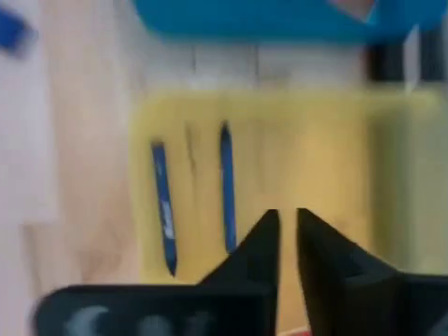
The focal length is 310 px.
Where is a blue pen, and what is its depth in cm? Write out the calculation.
Location: (159, 155)
Endpoints: (157, 141), (173, 274)
Apparent span = sqrt((173 - 157)^2 + (274 - 141)^2) = 134 px
Physical span: about 9.0 cm
Depth = focal length * physical span / apparent span = 310 * 9.0 / 134 = 20.8 cm
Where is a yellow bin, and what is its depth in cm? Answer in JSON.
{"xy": [343, 153], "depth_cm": 24.0}
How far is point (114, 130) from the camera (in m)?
0.19
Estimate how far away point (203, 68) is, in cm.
20.5
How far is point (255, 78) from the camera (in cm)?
21.7
